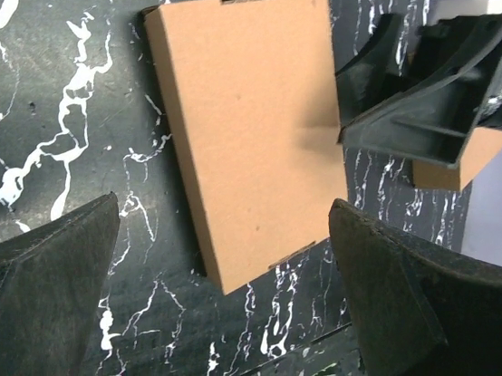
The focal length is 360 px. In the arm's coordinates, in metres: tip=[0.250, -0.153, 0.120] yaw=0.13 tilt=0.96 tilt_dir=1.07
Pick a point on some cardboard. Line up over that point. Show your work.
Cardboard: at (244, 62)
Spot straight below the gripper: (118, 171)
Gap right in the picture ~ 0.070 m
Gap up in the picture ~ 0.070 m
Picture right, in the arm's axes = (cos(yaw), sin(yaw)) = (cos(0.13), sin(0.13)) = (0.992, 0.130)
Picture up, in the arm's axes = (-sin(yaw), cos(yaw)) = (-0.130, 0.992)
Move = gap right * picture right + gap up * picture up = 0.070 * (0.992, 0.130) + 0.070 * (-0.130, 0.992) = (0.060, 0.079) m
Target = tip + move = (0.250, -0.153) + (0.060, 0.079) = (0.310, -0.074) m
Distance to move = sqrt(0.060**2 + 0.079**2) = 0.099 m
Lined up to begin with (within 0.02 m)? 0.099 >= 0.02, so no
